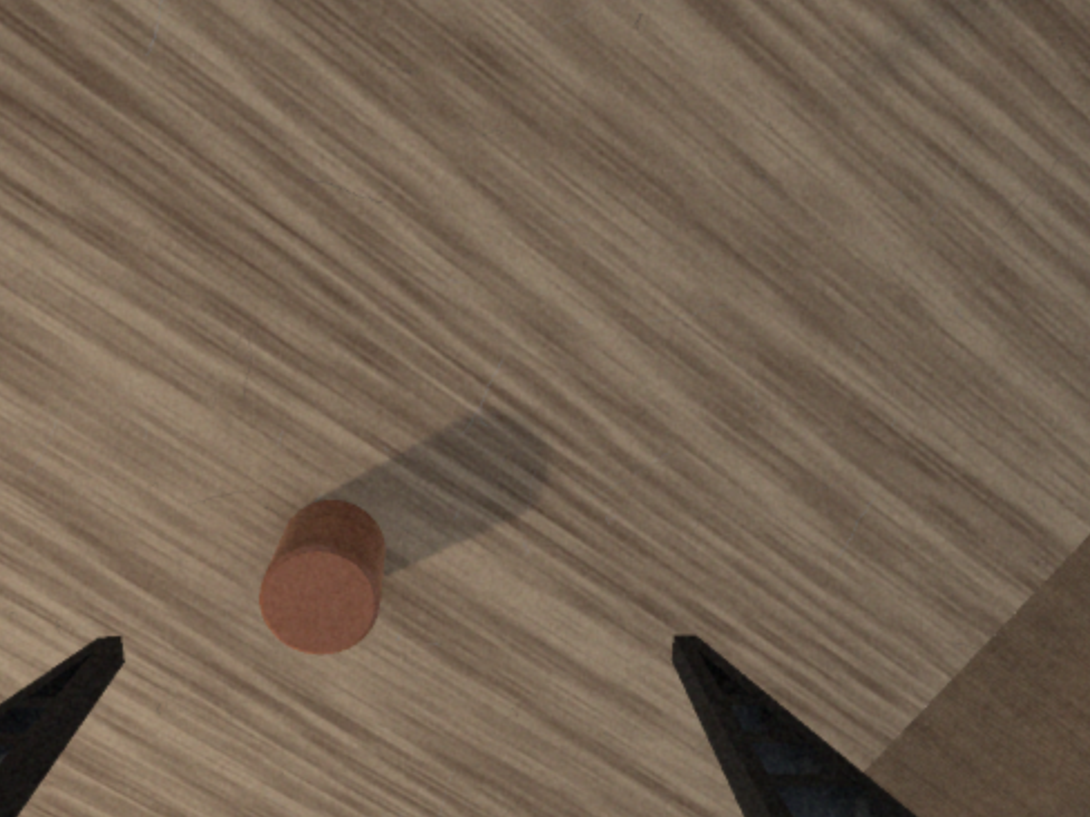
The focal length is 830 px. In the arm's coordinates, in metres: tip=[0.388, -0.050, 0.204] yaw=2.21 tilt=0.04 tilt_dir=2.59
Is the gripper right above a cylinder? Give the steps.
Cylinder: at (324, 579)
Spot straight below the gripper: (406, 461)
Gap right in the picture ≈ -0.022 m
Gap up in the picture ≈ -0.021 m
Picture right, in the arm's axes = (cos(yaw), sin(yaw)) = (cos(2.21), sin(2.21)) = (-0.597, 0.803)
Picture up, in the arm's axes = (-sin(yaw), cos(yaw)) = (-0.803, -0.597)
Move = gap right × picture right + gap up × picture up = -0.022 × (-0.597, 0.803) + (-0.021) × (-0.803, -0.597) = (0.030, -0.005) m
New position = tip + move = (0.388, -0.050) + (0.030, -0.005) = (0.418, -0.055) m
Length of the move = √(0.030² + (-0.005)²) = 0.030 m
Lined up (within 0.02 m)? 0.030 ≥ 0.02, so no
